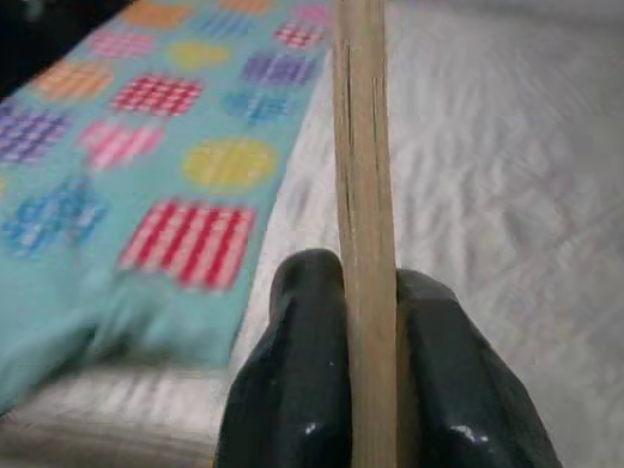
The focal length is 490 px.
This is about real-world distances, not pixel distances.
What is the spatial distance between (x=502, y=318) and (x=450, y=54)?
30.25 inches

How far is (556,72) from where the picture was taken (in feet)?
3.484

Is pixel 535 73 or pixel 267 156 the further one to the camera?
pixel 535 73

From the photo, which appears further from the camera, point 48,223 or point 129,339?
point 48,223

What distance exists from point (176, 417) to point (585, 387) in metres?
0.378

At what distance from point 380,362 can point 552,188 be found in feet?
2.412

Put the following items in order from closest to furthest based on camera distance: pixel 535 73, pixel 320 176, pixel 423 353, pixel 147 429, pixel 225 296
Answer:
1. pixel 423 353
2. pixel 147 429
3. pixel 225 296
4. pixel 320 176
5. pixel 535 73

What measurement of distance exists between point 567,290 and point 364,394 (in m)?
0.566

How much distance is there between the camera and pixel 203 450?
1.281 feet

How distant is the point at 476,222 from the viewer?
0.640m

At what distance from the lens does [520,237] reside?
62.1 cm

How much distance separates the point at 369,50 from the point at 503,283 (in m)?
0.529

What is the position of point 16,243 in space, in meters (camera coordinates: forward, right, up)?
(0.556, -0.330, -0.011)

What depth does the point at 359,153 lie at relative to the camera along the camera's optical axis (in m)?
0.077

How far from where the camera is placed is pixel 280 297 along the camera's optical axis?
0.265 feet

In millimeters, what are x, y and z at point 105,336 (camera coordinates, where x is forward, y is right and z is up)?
(422, -176, -89)

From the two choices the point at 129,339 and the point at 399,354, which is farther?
the point at 129,339

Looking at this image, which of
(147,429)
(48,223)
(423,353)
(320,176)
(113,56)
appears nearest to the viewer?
(423,353)

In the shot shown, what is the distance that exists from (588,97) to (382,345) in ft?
3.596

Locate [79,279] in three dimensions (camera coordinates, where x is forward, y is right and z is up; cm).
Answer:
(51.8, -24.3, -4.8)

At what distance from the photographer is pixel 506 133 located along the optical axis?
0.830 meters

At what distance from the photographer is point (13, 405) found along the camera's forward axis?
407 millimetres

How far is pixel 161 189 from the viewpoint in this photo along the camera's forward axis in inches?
25.57
